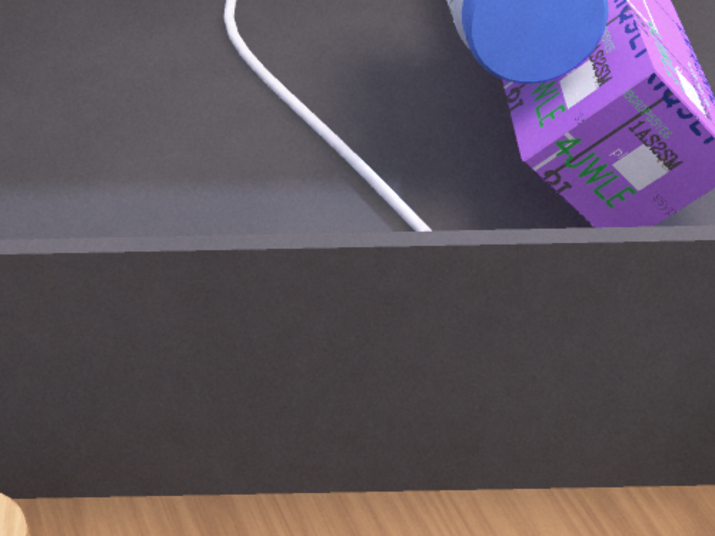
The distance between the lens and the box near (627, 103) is 49.2 cm.
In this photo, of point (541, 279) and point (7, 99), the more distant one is point (7, 99).
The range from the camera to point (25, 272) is 36.8 cm.
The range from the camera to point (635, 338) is 40.2 cm.
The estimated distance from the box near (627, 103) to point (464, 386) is 14.7 cm.
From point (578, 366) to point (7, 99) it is 34.4 cm.
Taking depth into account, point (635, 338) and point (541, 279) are 4.3 cm apart.
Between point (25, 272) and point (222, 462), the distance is 10.8 cm.
